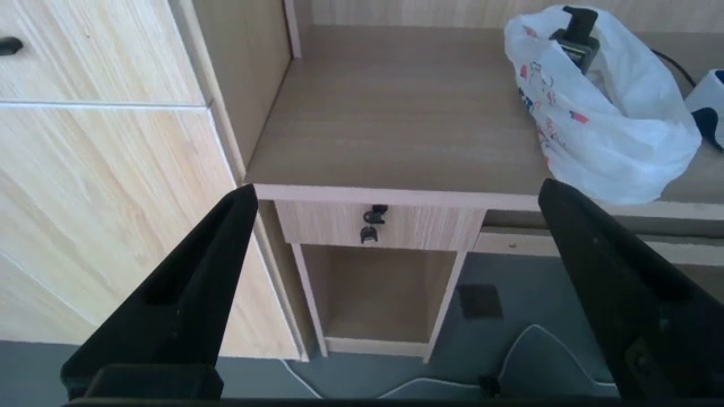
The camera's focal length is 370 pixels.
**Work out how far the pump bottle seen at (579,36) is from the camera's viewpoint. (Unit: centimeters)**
50.6 centimeters

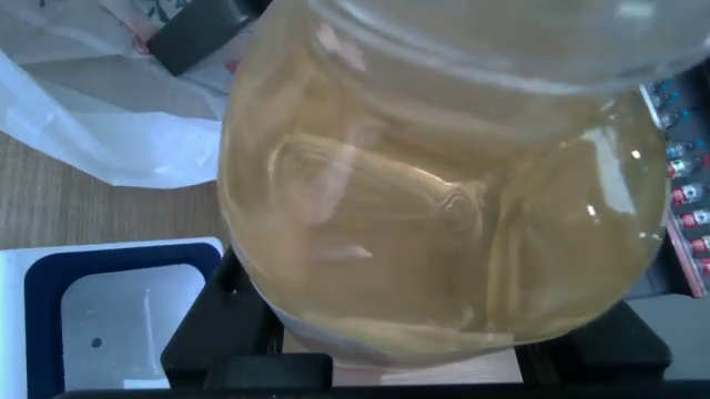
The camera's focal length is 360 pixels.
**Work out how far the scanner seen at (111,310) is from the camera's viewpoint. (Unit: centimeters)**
16.8 centimeters

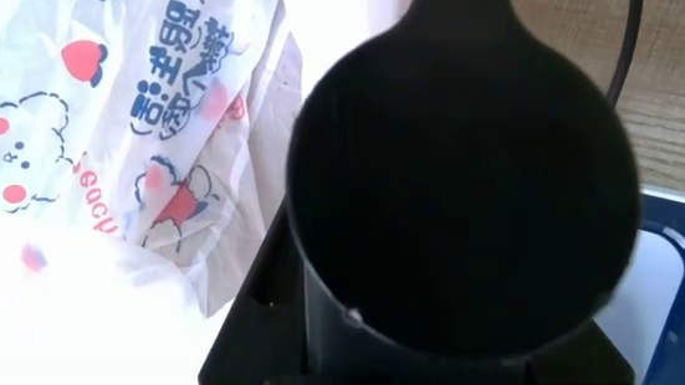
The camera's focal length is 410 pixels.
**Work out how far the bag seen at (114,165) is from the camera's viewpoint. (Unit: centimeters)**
29.6 centimeters

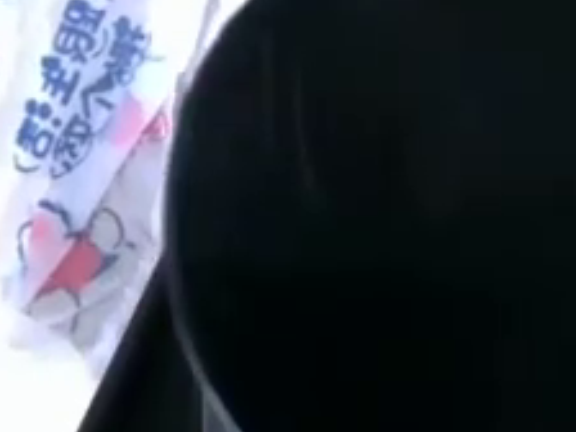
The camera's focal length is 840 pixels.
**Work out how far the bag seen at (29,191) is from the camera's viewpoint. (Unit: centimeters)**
46.4 centimeters

